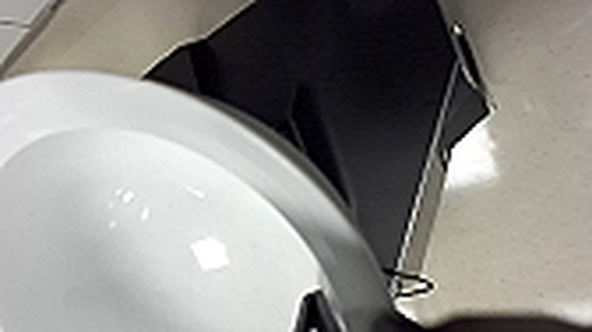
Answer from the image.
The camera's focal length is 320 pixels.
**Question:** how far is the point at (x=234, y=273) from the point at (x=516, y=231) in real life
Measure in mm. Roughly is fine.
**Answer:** 682 mm

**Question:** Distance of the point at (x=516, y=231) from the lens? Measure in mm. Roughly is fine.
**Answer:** 648 mm

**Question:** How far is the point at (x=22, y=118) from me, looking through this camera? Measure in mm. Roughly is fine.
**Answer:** 143 mm

